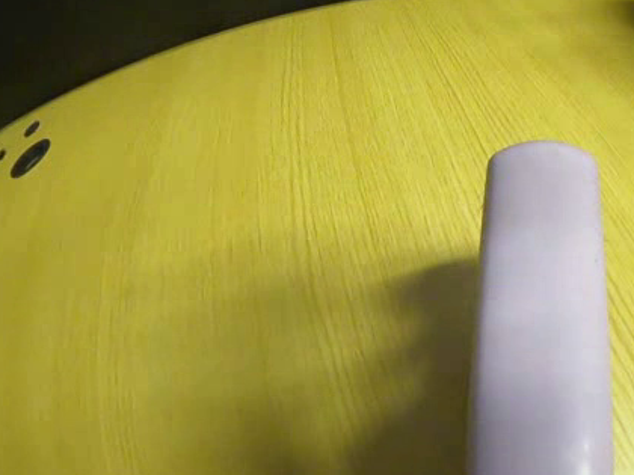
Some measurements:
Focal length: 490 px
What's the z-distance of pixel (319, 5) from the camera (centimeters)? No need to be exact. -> About 42 cm
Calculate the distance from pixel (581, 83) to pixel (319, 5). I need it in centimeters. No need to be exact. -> About 27 cm
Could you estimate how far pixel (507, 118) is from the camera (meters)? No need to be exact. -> About 0.28 m
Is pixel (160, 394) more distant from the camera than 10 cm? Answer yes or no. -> Yes
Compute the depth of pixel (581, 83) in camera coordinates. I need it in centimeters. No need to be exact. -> About 29 cm
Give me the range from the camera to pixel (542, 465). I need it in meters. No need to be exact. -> About 0.08 m
